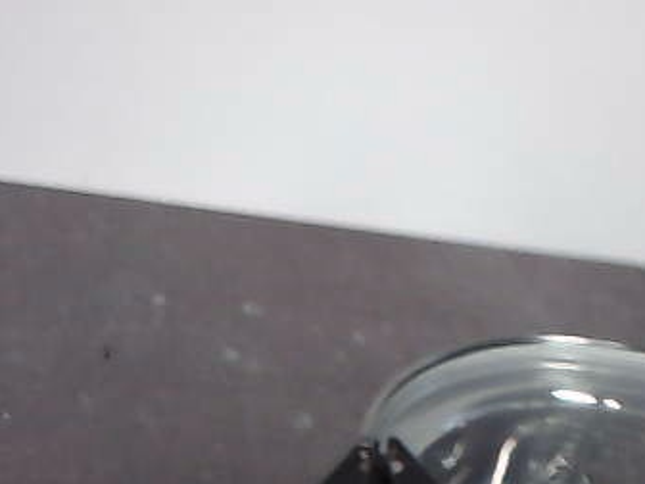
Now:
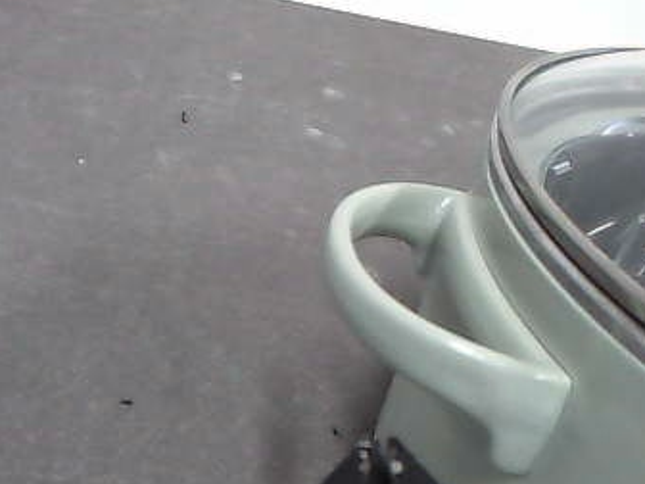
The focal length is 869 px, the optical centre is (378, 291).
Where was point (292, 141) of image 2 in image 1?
[211, 368]
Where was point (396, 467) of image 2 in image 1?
on the gripper
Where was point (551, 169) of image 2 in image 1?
hidden
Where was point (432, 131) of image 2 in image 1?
[344, 343]
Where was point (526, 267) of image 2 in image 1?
out of view
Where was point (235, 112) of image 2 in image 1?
[156, 341]
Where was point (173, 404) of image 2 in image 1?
out of view
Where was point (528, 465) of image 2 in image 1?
out of view
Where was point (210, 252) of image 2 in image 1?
out of view
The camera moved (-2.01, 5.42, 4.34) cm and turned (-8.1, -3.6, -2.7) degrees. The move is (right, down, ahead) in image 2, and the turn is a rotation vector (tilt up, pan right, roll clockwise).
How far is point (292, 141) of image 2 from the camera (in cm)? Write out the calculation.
Same point in image 1: (211, 368)
Lens distortion: small
Without the rotation = (211, 368) rotated by (8.1, 3.6, 2.7) degrees = (267, 238)
Parallax in y = 238 − 141 = 97 px
Pixels from centre = 238 − 291 = -53 px
Depth = (focal length × move down − pixels from centre × move ahead) / parallax = (869 × 5.42 − (-53) × 4.34) / 97 = (4709.98 − (-230.02)) / 97 = 4940 / 97 = 50.9 cm
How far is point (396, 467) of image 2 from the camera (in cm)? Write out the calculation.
Same point in image 1: it moves with the camera, so can't triangulate
Estimated depth ≈ 11.7 cm
